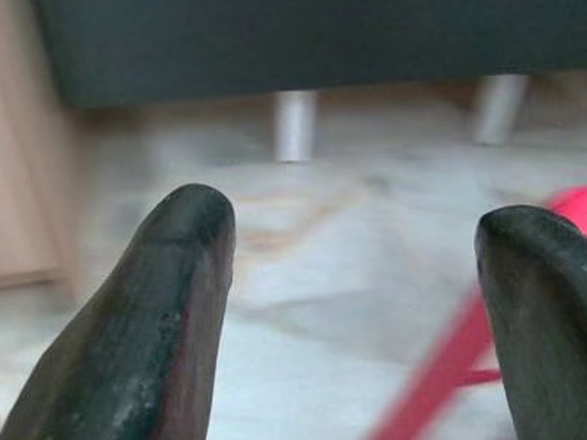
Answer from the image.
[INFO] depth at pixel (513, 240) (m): 0.091
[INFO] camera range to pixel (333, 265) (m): 0.921
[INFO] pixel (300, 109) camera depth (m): 1.003
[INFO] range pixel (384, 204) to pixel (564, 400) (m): 0.967
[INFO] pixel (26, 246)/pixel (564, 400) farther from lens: pixel (26, 246)
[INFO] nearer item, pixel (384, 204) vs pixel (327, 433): pixel (327, 433)
